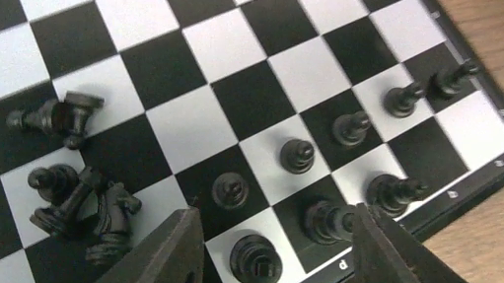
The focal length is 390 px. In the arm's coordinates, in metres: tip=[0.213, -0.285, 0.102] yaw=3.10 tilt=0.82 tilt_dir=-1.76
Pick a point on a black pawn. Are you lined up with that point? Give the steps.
Black pawn: pixel (400, 101)
Going straight down, the gripper lands at: (252, 235)
Error right in the picture ≈ 0.070 m
Error up in the picture ≈ 0.060 m
Picture right, in the arm's axes = (cos(yaw), sin(yaw)) = (cos(3.10), sin(3.10)) = (-0.999, 0.042)
Picture up, in the arm's axes = (-sin(yaw), cos(yaw)) = (-0.042, -0.999)
Move = error right × picture right + error up × picture up = 0.070 × (-0.999, 0.042) + 0.060 × (-0.042, -0.999) = (-0.072, -0.057) m
New position = tip + move = (0.213, -0.285) + (-0.072, -0.057) = (0.141, -0.342) m
Length of the move = √((-0.072)² + (-0.057)²) = 0.092 m
Lined up (within 0.02 m)? 0.092 ≥ 0.02, so no
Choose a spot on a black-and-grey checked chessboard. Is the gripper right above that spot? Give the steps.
Black-and-grey checked chessboard: pixel (262, 17)
Going straight down, the gripper lands at: (252, 235)
Error right in the picture ≈ 0.005 m
Error up in the picture ≈ 0.106 m
Picture right, in the arm's axes = (cos(yaw), sin(yaw)) = (cos(3.10), sin(3.10)) = (-0.999, 0.042)
Picture up, in the arm's axes = (-sin(yaw), cos(yaw)) = (-0.042, -0.999)
Move = error right × picture right + error up × picture up = 0.005 × (-0.999, 0.042) + 0.106 × (-0.042, -0.999) = (-0.009, -0.106) m
New position = tip + move = (0.213, -0.285) + (-0.009, -0.106) = (0.204, -0.391) m
Length of the move = √((-0.009)² + (-0.106)²) = 0.106 m
Lined up (within 0.02 m)? 0.106 ≥ 0.02, so no
